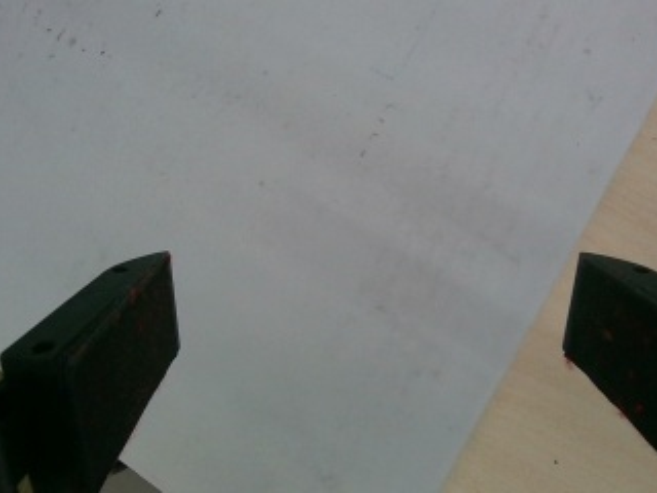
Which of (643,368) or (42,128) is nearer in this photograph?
(643,368)

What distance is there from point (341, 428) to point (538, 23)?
0.755 feet

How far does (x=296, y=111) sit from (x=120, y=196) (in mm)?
109

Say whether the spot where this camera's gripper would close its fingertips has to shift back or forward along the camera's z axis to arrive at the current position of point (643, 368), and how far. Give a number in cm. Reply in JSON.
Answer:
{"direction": "back", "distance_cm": 3.5}

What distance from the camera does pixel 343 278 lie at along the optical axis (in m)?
0.226

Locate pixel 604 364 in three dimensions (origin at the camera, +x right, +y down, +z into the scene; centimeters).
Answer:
(5.4, 2.3, 8.7)

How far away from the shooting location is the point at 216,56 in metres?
0.253

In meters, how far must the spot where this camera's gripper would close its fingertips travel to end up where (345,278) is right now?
0.114

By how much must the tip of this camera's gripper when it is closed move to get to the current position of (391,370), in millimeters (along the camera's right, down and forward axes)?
(22, 54, 105)

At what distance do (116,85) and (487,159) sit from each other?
0.213 metres

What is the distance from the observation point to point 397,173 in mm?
230

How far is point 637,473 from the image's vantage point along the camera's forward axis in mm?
205

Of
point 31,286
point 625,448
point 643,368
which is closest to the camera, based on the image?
point 643,368

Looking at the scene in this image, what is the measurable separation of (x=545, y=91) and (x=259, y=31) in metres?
0.157

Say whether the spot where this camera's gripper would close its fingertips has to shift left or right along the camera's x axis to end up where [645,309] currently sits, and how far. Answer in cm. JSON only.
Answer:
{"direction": "right", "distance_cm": 4.6}

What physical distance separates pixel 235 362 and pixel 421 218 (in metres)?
0.119

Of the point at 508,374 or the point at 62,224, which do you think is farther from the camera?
the point at 62,224

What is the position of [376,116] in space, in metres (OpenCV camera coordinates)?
(0.025, -0.069, 0.236)

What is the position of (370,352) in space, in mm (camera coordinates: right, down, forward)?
(21, 52, 219)

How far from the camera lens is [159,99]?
0.832 feet

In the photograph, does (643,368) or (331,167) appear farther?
(331,167)

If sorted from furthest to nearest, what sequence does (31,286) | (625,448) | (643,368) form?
(31,286), (625,448), (643,368)

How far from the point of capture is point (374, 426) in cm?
21.4

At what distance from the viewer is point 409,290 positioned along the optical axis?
0.725 ft

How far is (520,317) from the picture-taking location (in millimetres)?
213

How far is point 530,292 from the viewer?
214 mm

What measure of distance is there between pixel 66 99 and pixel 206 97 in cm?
8.7
